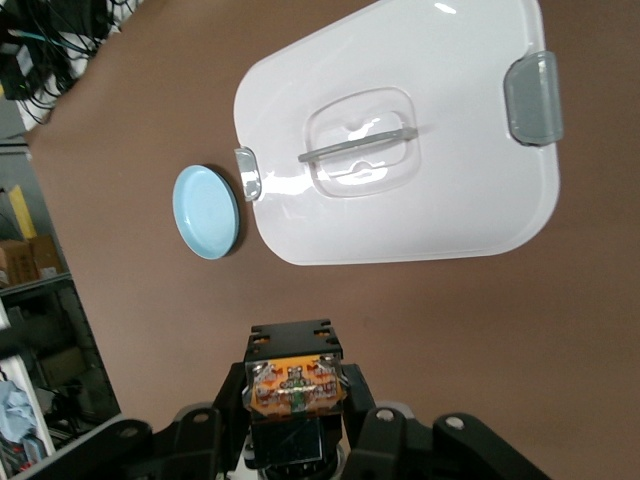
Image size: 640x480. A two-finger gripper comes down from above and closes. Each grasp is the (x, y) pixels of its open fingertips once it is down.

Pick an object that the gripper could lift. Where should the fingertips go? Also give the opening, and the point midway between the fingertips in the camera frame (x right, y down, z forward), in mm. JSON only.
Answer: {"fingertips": [[367, 127], [373, 157]], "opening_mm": 28, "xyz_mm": [45, -94, 365]}

